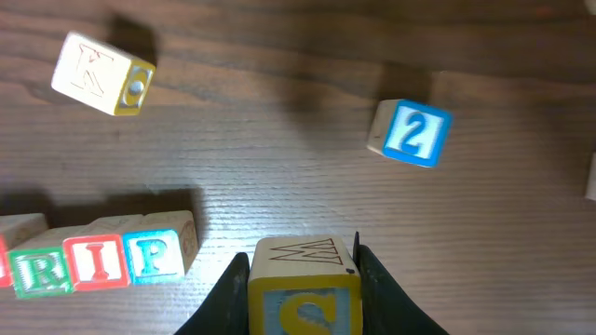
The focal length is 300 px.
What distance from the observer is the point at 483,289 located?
20.6 cm

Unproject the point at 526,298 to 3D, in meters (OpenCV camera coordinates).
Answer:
(0.161, 0.092, 0.208)

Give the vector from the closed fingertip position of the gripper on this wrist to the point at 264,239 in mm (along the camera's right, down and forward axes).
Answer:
(-10, -10, 6)

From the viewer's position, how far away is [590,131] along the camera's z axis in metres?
0.188

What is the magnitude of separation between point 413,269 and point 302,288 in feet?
0.491

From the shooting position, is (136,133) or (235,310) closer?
(235,310)

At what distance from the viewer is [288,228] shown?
0.630 feet

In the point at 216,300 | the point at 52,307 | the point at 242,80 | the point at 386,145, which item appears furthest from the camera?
the point at 52,307

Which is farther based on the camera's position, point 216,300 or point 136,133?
point 136,133

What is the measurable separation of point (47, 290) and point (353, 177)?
182 mm

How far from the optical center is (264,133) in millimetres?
180

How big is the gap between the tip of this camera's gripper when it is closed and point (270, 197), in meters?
0.095

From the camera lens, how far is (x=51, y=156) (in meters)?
0.178

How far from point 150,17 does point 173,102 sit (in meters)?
0.048

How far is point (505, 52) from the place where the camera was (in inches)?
6.97

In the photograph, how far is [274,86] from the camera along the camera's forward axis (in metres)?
0.175

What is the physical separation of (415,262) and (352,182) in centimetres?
7.1

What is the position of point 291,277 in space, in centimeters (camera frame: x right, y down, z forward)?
(-0.1, 2.9, 7.9)

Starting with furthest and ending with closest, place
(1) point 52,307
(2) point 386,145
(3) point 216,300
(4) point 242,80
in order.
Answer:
(1) point 52,307 > (4) point 242,80 > (2) point 386,145 > (3) point 216,300

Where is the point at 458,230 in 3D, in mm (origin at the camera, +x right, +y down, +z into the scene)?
(107, 42, 197)

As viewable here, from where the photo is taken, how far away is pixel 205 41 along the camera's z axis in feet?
0.556

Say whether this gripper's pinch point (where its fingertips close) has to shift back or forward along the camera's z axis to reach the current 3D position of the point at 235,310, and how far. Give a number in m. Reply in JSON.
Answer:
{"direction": "back", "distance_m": 0.026}

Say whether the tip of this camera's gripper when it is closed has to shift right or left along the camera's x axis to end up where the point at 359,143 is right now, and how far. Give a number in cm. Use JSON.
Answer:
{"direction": "right", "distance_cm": 3.9}

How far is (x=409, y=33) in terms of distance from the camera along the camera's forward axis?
17.3cm

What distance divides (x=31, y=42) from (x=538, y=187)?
0.316 metres

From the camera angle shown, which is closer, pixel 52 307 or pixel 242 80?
pixel 242 80

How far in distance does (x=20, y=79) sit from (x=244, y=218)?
149 mm
